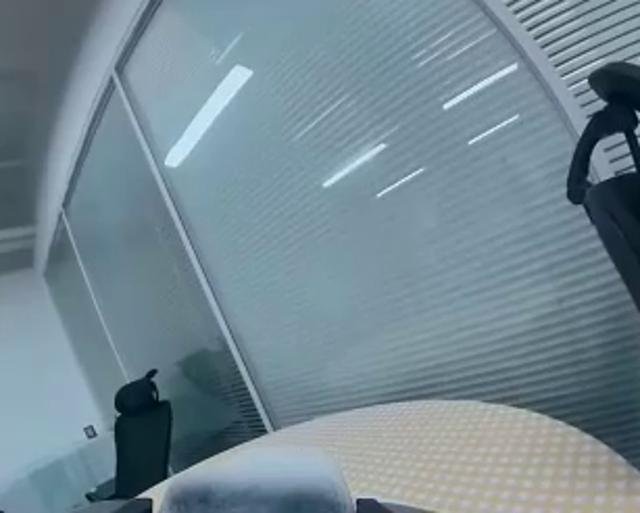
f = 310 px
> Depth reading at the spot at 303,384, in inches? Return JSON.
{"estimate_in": 36.0}
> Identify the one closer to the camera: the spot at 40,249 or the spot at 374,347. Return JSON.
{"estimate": "spot at 374,347"}
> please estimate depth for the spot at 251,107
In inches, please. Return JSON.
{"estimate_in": 35.7}
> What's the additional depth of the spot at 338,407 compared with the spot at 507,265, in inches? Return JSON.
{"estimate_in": 8.9}
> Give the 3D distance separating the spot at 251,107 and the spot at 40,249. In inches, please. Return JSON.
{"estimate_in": 95.7}
